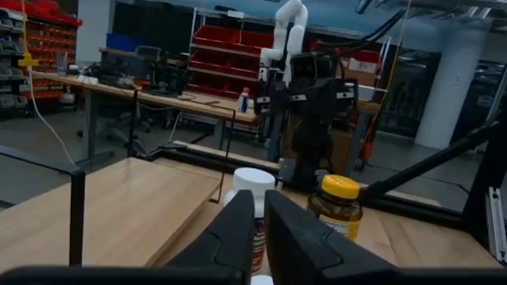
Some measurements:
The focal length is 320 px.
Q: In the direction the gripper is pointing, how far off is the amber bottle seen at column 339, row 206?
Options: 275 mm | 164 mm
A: 275 mm
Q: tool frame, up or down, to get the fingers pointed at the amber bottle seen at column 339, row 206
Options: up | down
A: down
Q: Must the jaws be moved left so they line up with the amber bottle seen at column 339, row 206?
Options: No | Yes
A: No
